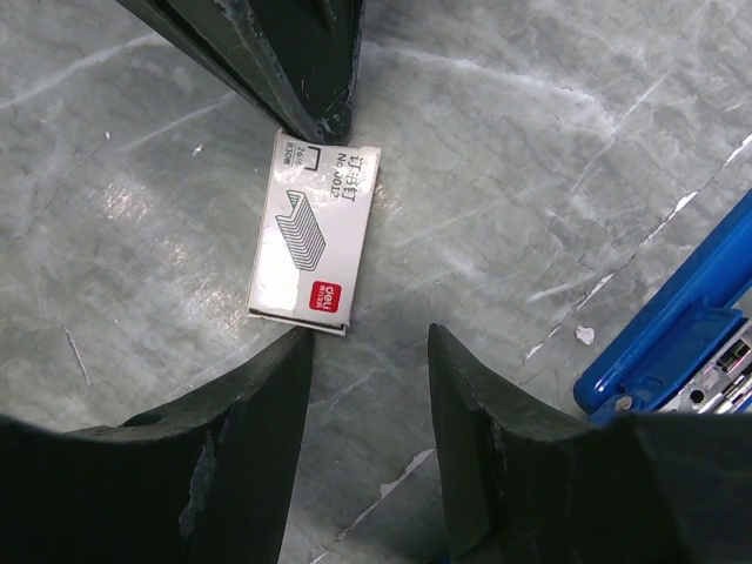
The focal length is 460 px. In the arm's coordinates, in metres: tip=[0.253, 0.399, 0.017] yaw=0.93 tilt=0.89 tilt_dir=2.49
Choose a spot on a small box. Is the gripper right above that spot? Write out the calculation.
Small box: pixel (311, 229)
Going straight down, the gripper lands at: (368, 335)
Error right in the image: about -0.018 m
Error up in the image: about 0.034 m
Image right, in the arm's axes = (cos(yaw), sin(yaw)) = (cos(0.93), sin(0.93)) = (0.598, 0.802)
Image up, in the arm's axes = (-sin(yaw), cos(yaw)) = (-0.802, 0.598)
Move = error right * image right + error up * image up = -0.018 * (0.598, 0.802) + 0.034 * (-0.802, 0.598) = (-0.038, 0.006) m
Goal = tip + move = (0.253, 0.399) + (-0.038, 0.006) = (0.215, 0.405) m
Distance to move = sqrt((-0.038)^2 + 0.006^2) = 0.038 m
Lined up (within 0.02 m)? 0.038 >= 0.02, so no
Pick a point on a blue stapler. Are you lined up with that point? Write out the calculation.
Blue stapler: pixel (693, 353)
Going straight down, the gripper lands at: (368, 335)
Error right in the image: about 0.093 m
Error up in the image: about -0.002 m
Image right, in the arm's axes = (cos(yaw), sin(yaw)) = (cos(0.93), sin(0.93)) = (0.598, 0.802)
Image up, in the arm's axes = (-sin(yaw), cos(yaw)) = (-0.802, 0.598)
Move = error right * image right + error up * image up = 0.093 * (0.598, 0.802) + (-0.002) * (-0.802, 0.598) = (0.057, 0.073) m
Goal = tip + move = (0.253, 0.399) + (0.057, 0.073) = (0.310, 0.472) m
Distance to move = sqrt(0.057^2 + 0.073^2) = 0.093 m
Lined up (within 0.02 m)? 0.093 >= 0.02, so no
